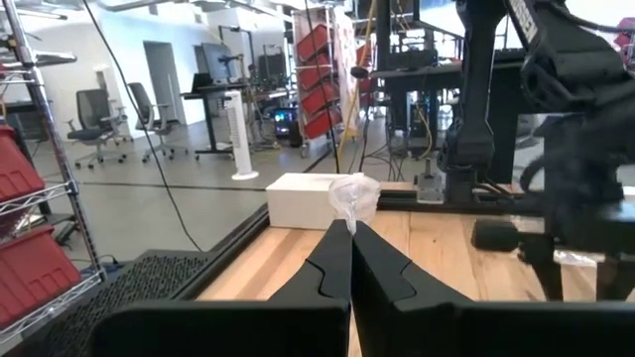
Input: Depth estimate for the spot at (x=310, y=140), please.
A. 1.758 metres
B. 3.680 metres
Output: B. 3.680 metres
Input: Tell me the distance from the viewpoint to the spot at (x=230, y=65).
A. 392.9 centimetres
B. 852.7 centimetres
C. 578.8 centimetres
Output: A. 392.9 centimetres
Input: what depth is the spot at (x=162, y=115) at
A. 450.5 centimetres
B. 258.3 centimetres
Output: A. 450.5 centimetres
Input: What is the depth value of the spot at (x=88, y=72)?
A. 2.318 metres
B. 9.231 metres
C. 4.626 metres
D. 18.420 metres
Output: C. 4.626 metres
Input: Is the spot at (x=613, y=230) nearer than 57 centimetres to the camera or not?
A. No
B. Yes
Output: B. Yes
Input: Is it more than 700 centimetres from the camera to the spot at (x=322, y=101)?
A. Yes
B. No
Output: B. No
